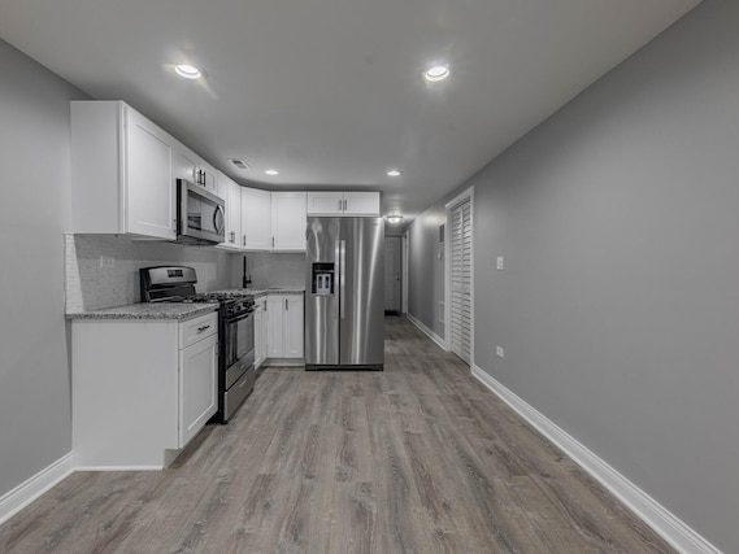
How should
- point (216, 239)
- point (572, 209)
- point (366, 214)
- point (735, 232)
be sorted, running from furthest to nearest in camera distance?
1. point (366, 214)
2. point (216, 239)
3. point (572, 209)
4. point (735, 232)

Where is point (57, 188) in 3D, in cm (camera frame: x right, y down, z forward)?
(-183, -52, 196)

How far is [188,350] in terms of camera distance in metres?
2.23

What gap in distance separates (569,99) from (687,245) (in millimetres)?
1312

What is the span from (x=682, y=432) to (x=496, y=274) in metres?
2.10

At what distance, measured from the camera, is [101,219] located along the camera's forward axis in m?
2.05

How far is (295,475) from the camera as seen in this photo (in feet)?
6.80

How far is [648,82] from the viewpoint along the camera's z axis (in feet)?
6.04

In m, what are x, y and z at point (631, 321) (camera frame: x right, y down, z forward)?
(1.39, 0.23, 1.95)

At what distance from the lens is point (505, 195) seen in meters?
3.42

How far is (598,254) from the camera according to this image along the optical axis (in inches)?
86.8

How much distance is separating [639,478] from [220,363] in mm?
2713

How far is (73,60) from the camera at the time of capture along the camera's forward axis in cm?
184

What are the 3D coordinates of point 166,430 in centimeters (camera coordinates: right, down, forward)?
(-126, 95, 210)

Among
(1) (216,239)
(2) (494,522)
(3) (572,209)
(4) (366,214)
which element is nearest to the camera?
(2) (494,522)

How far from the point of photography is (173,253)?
10.6ft

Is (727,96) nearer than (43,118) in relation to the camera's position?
Yes

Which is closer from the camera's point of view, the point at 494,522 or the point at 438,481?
the point at 494,522

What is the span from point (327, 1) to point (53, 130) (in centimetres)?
175

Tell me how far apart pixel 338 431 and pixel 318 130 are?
7.80ft

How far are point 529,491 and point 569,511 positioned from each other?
0.67 feet

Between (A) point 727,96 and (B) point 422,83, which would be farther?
(B) point 422,83

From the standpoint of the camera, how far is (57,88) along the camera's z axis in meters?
1.97
